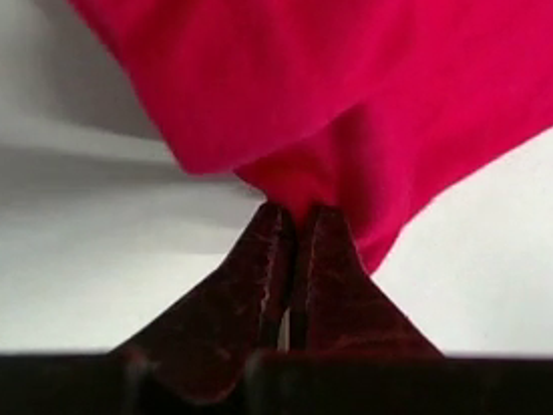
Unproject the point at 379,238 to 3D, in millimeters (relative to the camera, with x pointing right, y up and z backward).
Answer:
(23, -7, -174)

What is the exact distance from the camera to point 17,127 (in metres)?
0.121

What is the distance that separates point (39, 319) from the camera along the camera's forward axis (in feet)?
0.537

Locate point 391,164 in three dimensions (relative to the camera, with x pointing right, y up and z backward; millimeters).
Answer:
(24, 9, -164)

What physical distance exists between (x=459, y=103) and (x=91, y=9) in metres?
0.091

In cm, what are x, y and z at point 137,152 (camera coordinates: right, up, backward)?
(-2.4, 1.0, -13.8)

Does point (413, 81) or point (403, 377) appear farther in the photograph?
point (413, 81)

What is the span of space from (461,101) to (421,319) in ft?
0.384

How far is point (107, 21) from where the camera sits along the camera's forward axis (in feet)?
0.361

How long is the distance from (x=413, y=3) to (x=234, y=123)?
39mm

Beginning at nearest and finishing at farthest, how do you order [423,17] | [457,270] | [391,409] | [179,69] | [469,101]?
[391,409] → [179,69] → [423,17] → [469,101] → [457,270]

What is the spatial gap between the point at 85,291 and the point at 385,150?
0.218ft

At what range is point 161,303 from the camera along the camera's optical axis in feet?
0.590

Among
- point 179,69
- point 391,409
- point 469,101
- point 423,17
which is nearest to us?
point 391,409

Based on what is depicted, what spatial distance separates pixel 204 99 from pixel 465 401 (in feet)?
0.321

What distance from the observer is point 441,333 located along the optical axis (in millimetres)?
291

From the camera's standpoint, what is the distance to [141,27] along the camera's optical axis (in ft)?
0.372

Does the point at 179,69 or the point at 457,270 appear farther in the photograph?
the point at 457,270

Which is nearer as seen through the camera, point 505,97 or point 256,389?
point 256,389

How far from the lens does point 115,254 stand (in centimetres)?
15.8

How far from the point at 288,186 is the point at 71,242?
41mm

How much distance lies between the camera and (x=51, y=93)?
0.389 feet

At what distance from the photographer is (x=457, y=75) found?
0.533 ft
